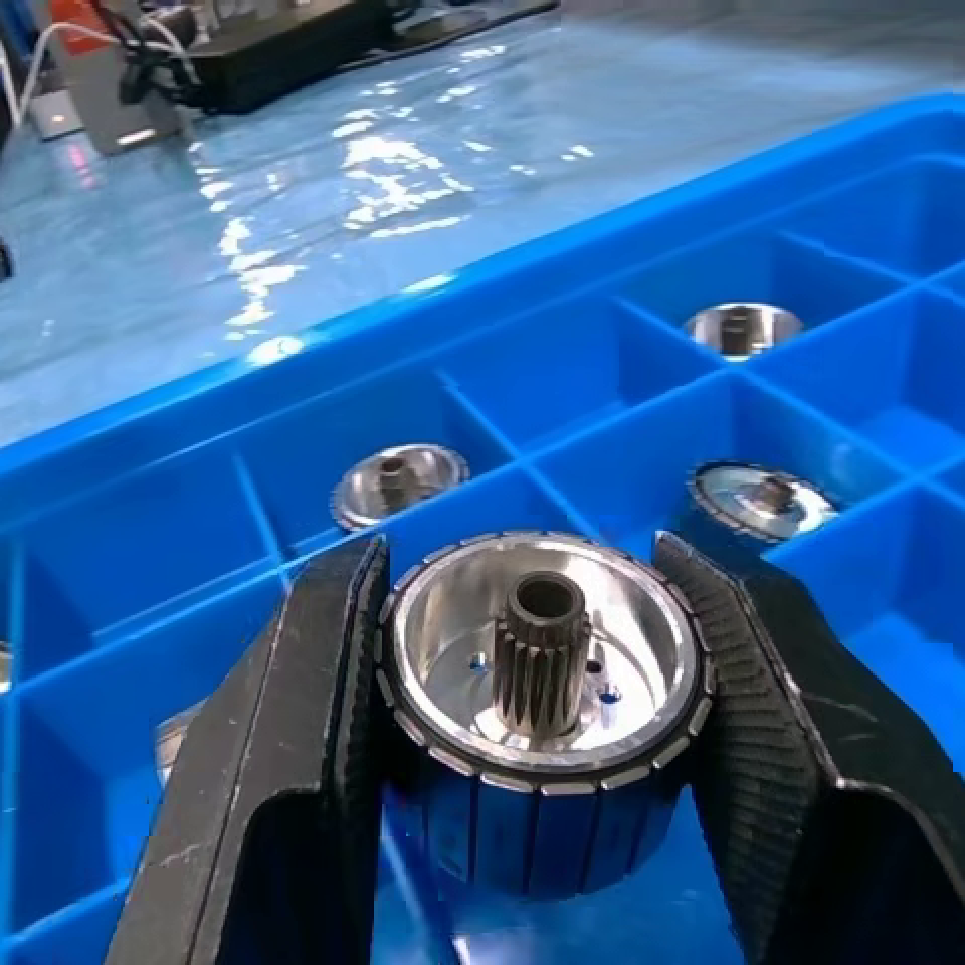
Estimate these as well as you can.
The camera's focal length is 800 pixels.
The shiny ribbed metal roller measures 0.03 meters across.
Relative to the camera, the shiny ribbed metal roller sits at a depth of 0.07 meters.
